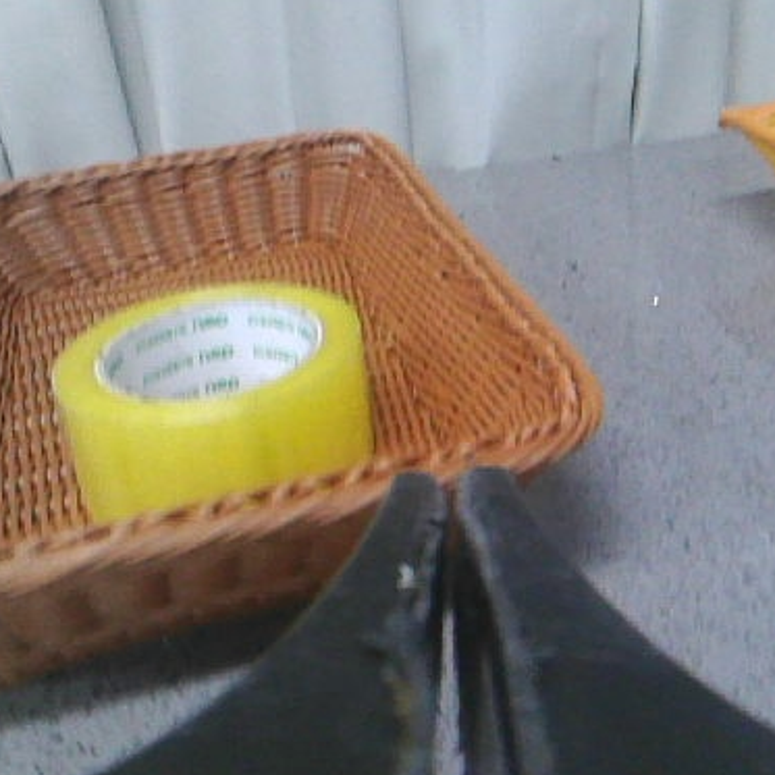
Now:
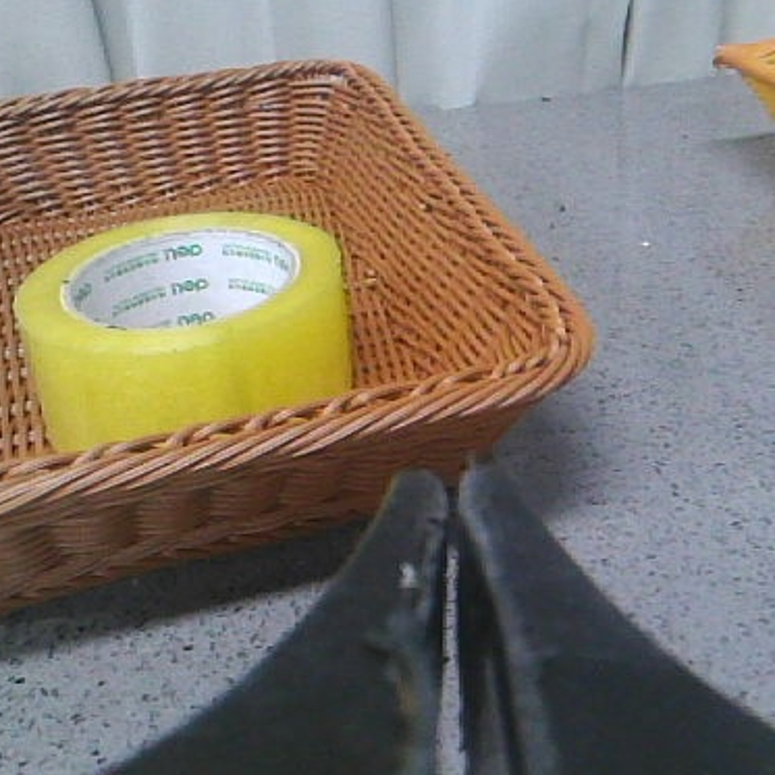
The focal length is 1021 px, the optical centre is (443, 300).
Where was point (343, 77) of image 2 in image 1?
[361, 147]
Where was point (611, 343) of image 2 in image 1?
[624, 402]
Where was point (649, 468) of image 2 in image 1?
[662, 525]
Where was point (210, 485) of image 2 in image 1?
[240, 550]
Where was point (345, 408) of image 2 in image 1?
[368, 475]
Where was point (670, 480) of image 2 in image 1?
[682, 537]
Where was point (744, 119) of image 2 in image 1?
[751, 175]
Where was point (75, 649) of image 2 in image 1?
[111, 707]
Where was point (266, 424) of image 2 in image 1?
[293, 492]
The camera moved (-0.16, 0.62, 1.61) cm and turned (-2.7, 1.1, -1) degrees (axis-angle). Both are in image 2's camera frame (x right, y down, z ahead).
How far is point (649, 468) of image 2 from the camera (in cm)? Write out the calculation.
In image 1: (662, 525)
Lens distortion: small
Corrected for the turn = (662, 525) rotated by (2.7, -1.1, 1) degrees = (636, 478)
Shift in x = 636 − 649 = -13 px
Pixels from centre = 636 − 443 = 193 px
Depth = (focal length × move right − pixels from centre × move ahead) ÷ shift = (1021 × (-0.16) − 193 × 1.61) ÷ (-13) = (-163.36 − 310.73) ÷ (-13) = -474.09 ÷ (-13) = 36.5 cm
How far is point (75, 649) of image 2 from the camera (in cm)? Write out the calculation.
In image 1: (111, 707)
Lens distortion: small
Corrected for the turn = (111, 707) rotated by (2.7, -1.1, 1) degrees = (89, 649)
Shift in x = 89 − 75 = 14 px
Pixels from centre = 89 − 443 = -354 px
Depth = (focal length × move right − pixels from centre × move ahead) ÷ shift = (1021 × (-0.16) − (-354) × 1.61) ÷ 14 = (-163.36 − (-569.94)) ÷ 14 = 406.58 ÷ 14 = 29.0 cm
